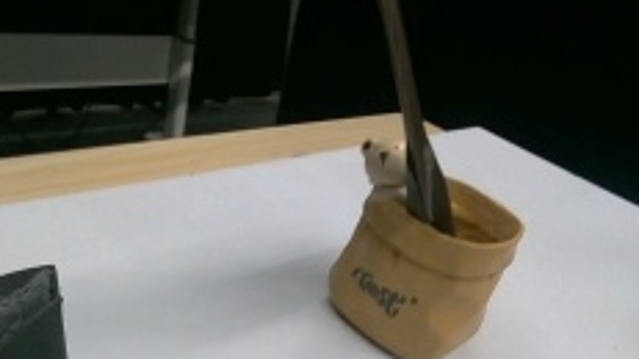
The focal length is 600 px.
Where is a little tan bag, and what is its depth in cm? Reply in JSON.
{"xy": [413, 274], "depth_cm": 28.7}
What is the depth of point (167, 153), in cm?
51.0
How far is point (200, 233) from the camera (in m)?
0.38
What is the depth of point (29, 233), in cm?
33.8
